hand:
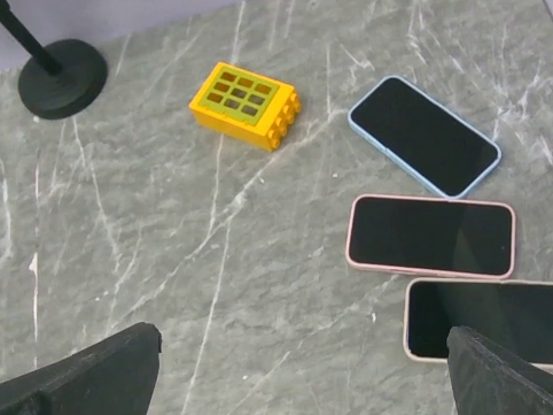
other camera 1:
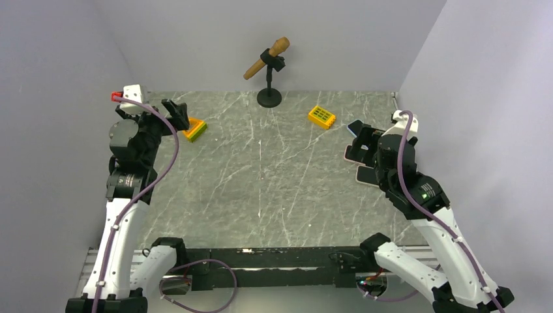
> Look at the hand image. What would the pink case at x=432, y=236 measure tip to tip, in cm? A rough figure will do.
Around 15 cm long.
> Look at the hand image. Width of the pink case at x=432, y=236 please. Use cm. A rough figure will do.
Best guess: 8 cm.
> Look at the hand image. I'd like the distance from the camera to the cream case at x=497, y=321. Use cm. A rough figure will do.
Close to 43 cm.
